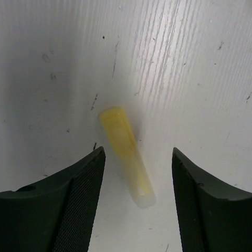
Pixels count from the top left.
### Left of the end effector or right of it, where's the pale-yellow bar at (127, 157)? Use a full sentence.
The lateral correction needed for the pale-yellow bar at (127, 157) is to the left.

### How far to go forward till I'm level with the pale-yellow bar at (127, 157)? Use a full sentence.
The along-axis distance from the fingertips to the pale-yellow bar at (127, 157) works out to 1.1 in.

